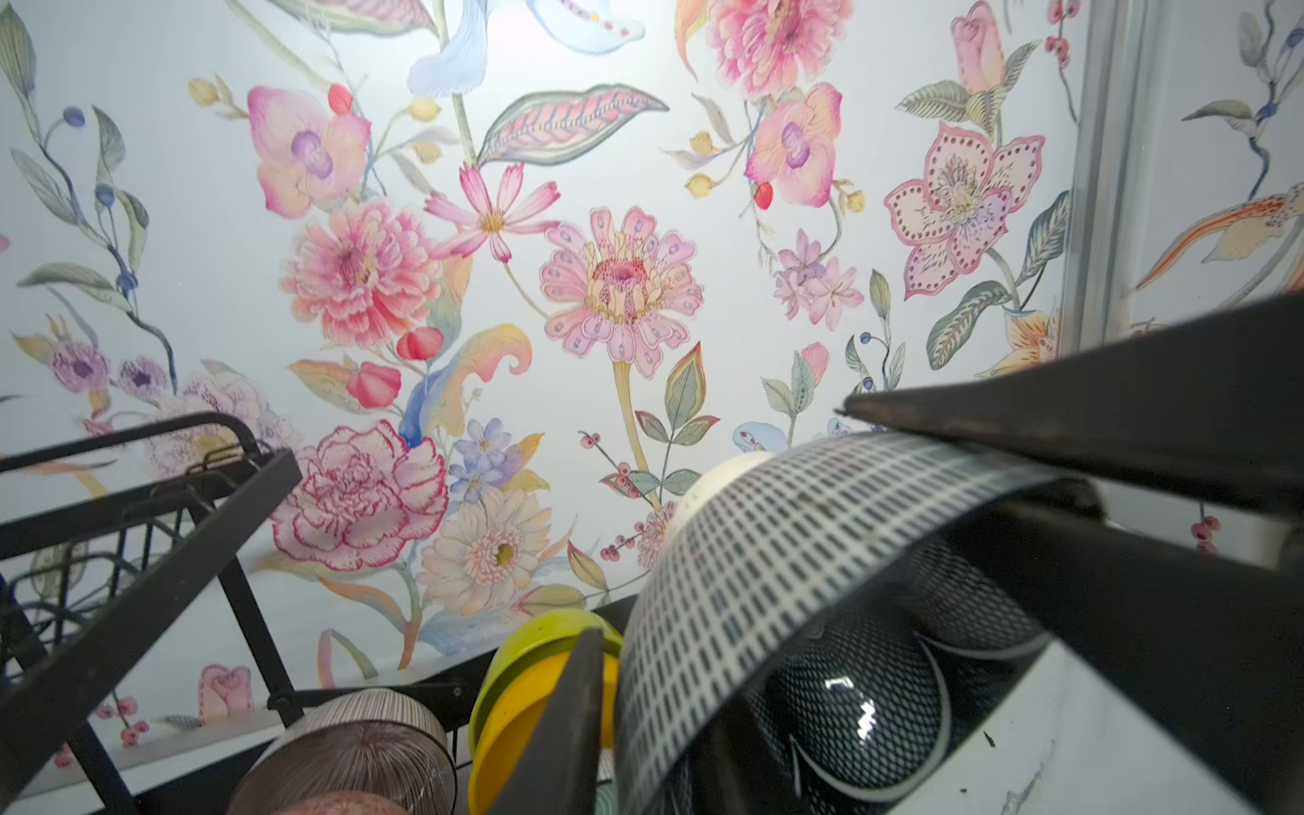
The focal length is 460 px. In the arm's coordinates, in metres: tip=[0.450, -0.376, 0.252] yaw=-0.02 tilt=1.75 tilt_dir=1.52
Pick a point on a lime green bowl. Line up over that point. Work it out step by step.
Lime green bowl: pixel (545, 632)
Spot straight below the gripper: (641, 661)
Error right in the picture ~ -0.077 m
Error up in the picture ~ 0.155 m
Picture right, in the arm's axes = (cos(yaw), sin(yaw)) = (cos(-0.02), sin(-0.02)) = (1.000, -0.020)
Picture up, in the arm's axes = (-sin(yaw), cos(yaw)) = (0.020, 1.000)
Move = error right * picture right + error up * picture up = -0.077 * (1.000, -0.020) + 0.155 * (0.020, 1.000) = (-0.074, 0.157) m
Target = tip + move = (0.450, -0.376) + (-0.074, 0.157) = (0.376, -0.219) m
Length of the move = sqrt((-0.074)**2 + 0.157**2) = 0.174 m
Lined up already (within 0.02 m)? 0.174 >= 0.02, so no
